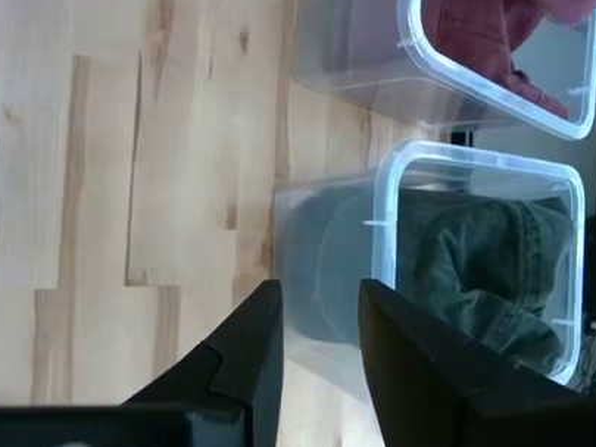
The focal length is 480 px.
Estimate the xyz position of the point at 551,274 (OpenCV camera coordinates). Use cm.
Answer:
(18.9, 3.8, 36.3)

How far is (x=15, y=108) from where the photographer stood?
0.960ft

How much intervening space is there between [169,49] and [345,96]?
0.17 meters

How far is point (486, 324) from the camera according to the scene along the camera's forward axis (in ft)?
1.13

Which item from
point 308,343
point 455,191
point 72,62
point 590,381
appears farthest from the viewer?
point 590,381

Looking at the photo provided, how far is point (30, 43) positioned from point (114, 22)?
58 mm

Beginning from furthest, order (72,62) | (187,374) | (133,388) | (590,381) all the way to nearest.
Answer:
(590,381) → (133,388) → (72,62) → (187,374)

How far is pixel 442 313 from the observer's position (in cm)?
34.6

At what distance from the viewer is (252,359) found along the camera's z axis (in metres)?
0.07

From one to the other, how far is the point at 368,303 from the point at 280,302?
0.02 m

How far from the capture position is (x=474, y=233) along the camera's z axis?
1.201ft

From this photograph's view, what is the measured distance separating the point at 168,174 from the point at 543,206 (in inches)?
11.77

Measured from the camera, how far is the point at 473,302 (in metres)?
0.35

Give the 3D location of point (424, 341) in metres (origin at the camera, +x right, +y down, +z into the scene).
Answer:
(0.020, 0.019, 0.076)

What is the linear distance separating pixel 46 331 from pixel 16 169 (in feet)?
0.35

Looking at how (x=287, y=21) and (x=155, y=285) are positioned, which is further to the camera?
(x=287, y=21)

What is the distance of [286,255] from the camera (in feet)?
1.34

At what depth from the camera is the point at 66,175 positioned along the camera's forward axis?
12.27 inches

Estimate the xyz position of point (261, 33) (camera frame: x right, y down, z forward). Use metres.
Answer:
(-0.031, -0.159, 0.400)

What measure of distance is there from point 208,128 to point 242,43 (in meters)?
0.08

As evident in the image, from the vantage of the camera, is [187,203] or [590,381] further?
[590,381]

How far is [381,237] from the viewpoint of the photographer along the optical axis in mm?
283

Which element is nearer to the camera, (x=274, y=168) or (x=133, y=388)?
(x=133, y=388)
